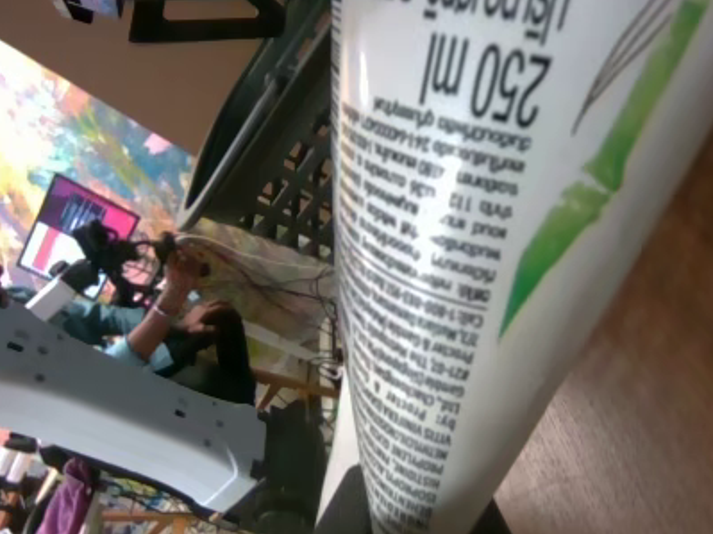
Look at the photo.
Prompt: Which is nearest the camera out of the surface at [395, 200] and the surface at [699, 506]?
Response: The surface at [395, 200].

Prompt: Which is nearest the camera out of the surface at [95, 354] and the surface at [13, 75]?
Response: The surface at [95, 354].

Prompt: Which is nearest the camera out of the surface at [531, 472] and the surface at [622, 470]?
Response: The surface at [622, 470].

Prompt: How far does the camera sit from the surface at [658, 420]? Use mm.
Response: 350 mm.

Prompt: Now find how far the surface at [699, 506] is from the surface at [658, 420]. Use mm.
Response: 59 mm.

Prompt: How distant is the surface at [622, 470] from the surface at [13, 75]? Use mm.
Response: 2493 mm.

